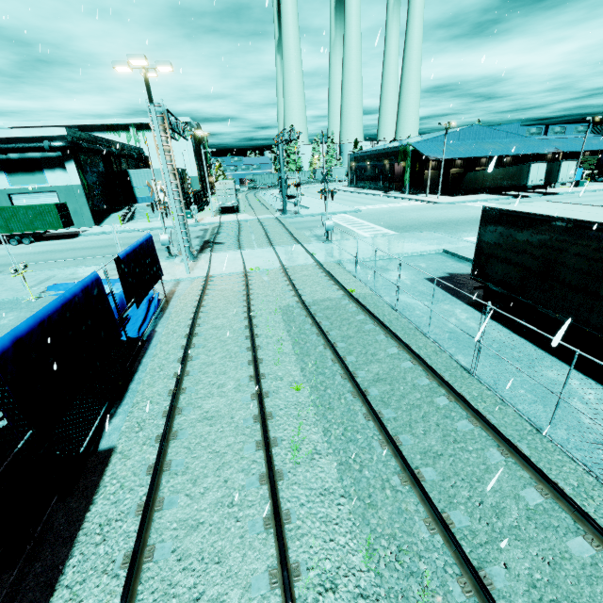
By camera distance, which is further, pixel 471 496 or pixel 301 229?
pixel 301 229

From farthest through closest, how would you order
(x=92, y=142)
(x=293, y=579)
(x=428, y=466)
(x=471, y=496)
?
(x=92, y=142) > (x=428, y=466) > (x=471, y=496) > (x=293, y=579)

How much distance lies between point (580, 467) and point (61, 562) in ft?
29.2

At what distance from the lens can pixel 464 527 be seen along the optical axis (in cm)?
466

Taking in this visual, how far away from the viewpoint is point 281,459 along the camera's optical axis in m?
5.89

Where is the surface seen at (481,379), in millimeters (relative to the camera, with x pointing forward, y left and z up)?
(7969, -4769, -2054)

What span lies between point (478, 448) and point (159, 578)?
5805 millimetres

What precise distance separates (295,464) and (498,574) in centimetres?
332

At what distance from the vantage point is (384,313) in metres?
11.5

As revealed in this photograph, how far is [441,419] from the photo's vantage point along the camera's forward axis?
661cm

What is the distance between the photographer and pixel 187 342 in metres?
9.80

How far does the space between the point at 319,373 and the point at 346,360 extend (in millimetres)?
899

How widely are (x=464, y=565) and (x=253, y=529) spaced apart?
3055mm

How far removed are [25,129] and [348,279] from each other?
39.2 metres

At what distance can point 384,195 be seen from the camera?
5444 centimetres

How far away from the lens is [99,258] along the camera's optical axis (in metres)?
23.2

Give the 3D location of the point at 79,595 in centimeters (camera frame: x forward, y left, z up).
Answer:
(418, 307, -408)

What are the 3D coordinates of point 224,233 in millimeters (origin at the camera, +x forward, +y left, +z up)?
(29469, 7505, 6677)

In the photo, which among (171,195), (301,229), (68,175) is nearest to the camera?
(171,195)

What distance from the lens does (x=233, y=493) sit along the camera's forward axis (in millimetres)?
5344

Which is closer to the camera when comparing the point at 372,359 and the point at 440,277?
the point at 372,359

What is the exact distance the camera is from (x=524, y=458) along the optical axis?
542 cm

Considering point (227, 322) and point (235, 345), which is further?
point (227, 322)
